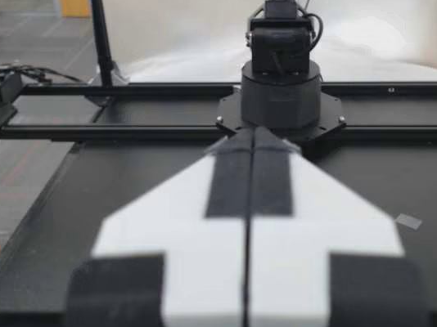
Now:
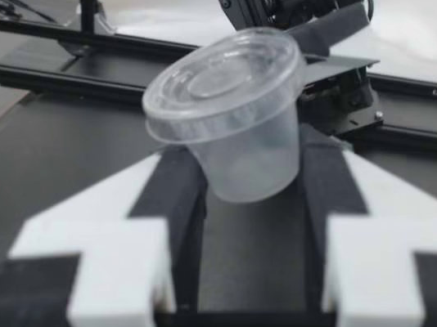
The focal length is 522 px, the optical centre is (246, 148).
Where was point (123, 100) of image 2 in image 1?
[146, 138]
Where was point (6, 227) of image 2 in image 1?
[87, 243]
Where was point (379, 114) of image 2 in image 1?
[342, 118]
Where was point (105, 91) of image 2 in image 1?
[131, 133]
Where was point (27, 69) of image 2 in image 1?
[69, 125]
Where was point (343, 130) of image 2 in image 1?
[315, 136]
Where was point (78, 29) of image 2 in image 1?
[100, 84]
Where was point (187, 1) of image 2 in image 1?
[182, 46]
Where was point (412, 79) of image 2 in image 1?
[370, 83]
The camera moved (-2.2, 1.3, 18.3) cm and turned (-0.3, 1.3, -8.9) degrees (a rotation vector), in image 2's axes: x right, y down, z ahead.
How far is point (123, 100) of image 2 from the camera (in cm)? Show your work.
Same point in image 1: (146, 138)
Lens distortion: small
With the camera's turn undone = (146, 138) rotated by (0.3, -1.3, 8.9) degrees = (137, 119)
Disparity in y = 119 - 100 = 19 px
Pixels from centre = 119 - 148 = -29 px
Depth = (focal length * move down - pixels from centre * move ahead) / disparity = (522 * 1.3 - (-29) * 18.3) / 19 = (678.6 - (-530.7)) / 19 = 1209.3 / 19 = 63.6 cm
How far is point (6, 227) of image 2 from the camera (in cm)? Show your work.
Same point in image 1: (87, 243)
Lens distortion: small
With the camera's turn undone = (87, 243) rotated by (0.3, -1.3, 8.9) degrees = (61, 214)
Disparity in x = 61 - 6 = 55 px
Pixels from centre = 61 - 246 = -185 px
Depth = (focal length * move right - pixels from centre * move ahead) / disparity = (522 * (-2.2) - (-185) * 18.3) / 55 = (-1148.4 - (-3385.5)) / 55 = 2237.1 / 55 = 40.7 cm
